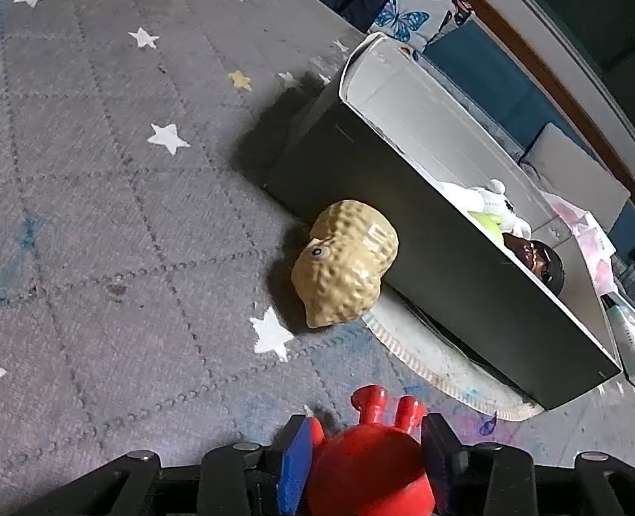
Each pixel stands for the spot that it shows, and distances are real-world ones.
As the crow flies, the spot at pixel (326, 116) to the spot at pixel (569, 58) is two hundred seventy centimetres.
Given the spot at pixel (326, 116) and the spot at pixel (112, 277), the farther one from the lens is the spot at pixel (326, 116).
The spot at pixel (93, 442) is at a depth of fourteen centimetres.
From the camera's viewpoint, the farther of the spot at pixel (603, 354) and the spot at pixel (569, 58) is the spot at pixel (569, 58).
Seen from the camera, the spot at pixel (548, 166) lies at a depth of one hundred ninety-seven centimetres.
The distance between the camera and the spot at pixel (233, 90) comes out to thirty-two centimetres.
